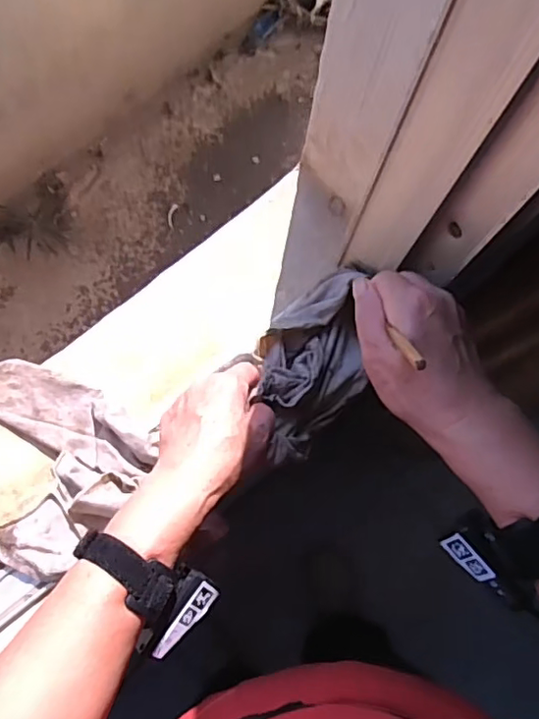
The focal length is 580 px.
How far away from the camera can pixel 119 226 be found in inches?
65.35

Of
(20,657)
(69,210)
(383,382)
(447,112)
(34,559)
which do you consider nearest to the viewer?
(20,657)

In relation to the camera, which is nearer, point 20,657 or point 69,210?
point 20,657

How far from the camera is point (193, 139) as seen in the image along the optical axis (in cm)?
176.5

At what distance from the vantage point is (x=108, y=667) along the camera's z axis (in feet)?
1.060

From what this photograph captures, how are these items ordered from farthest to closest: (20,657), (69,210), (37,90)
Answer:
(69,210)
(37,90)
(20,657)

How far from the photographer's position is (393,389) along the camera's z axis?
0.394m

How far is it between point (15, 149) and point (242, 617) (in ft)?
4.250

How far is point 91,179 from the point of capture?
168.9 centimetres

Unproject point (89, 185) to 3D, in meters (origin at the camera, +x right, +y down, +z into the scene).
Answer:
(-0.490, -0.448, 1.685)

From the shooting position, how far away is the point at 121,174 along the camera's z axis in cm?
170.1

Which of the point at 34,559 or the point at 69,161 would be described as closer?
the point at 34,559

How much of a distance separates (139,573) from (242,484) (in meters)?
1.145

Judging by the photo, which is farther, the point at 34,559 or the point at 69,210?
the point at 69,210

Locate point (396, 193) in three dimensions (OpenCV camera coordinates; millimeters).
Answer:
(85, -106, 436)

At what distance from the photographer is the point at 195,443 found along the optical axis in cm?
40.4

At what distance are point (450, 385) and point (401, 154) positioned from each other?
147 millimetres

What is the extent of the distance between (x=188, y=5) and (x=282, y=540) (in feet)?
4.396

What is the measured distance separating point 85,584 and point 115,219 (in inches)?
57.04

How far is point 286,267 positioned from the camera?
0.601 m

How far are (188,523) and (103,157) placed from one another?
152.8 centimetres

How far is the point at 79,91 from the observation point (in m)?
1.552

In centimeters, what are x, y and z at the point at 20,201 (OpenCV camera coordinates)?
(-66.1, -39.4, 162.5)
